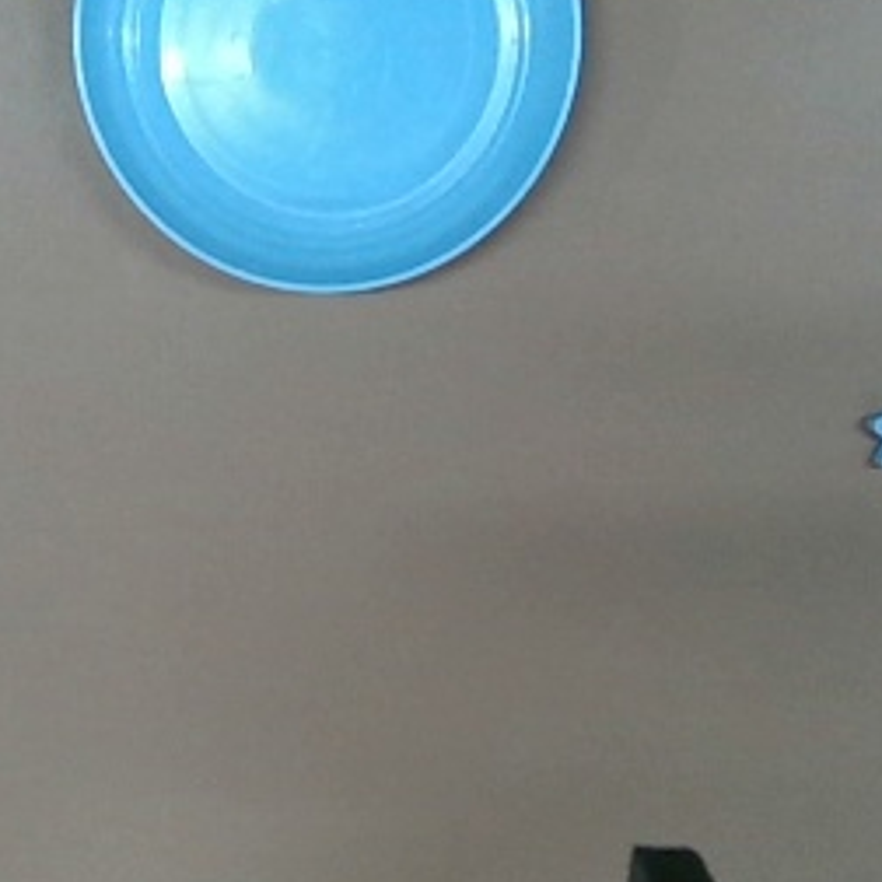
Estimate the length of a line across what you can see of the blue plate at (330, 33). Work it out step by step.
Real size ≈ 19.9 cm
Edge pixels: (71, 31), (582, 31)
Size in the image = 582 - 71 = 511 px
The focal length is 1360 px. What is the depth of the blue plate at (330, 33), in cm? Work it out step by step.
Depth = focal length · real size / size in the image = 1360 · 19.9 / 511 = 53.0 cm
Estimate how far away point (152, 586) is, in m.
0.591
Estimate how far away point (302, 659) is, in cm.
59.5
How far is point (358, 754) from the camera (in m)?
0.602
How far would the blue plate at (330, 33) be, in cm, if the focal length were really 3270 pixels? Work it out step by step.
Depth = focal length · real size / size in the image = 3270 · 19.9 / 511 = 127.3 cm
